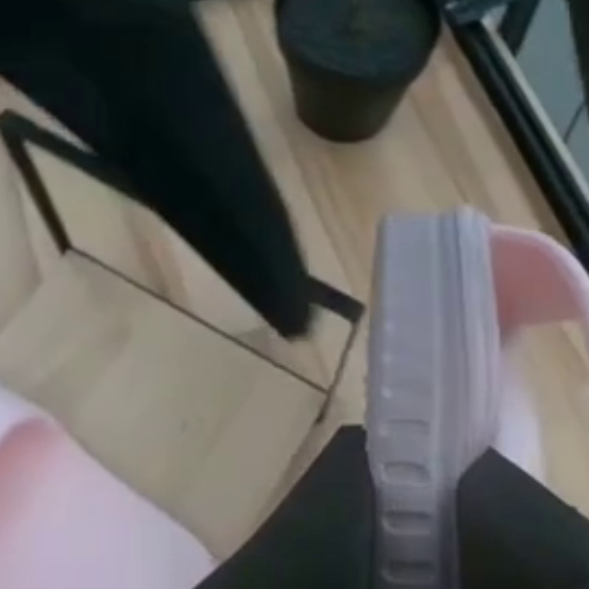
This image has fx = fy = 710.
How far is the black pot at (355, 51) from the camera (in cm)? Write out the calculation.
Actual span ≈ 11.7 cm
Edges: (285, 61), (439, 21)
Apparent span = √((439 − 285)² + (61 − 21)²) = 159 px
Distance from the camera = focal length × actual span ÷ apparent span = 710 × 11.7 ÷ 159 = 52.2 cm
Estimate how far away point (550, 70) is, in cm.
176.1
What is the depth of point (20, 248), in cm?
50.8
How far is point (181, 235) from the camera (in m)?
0.104
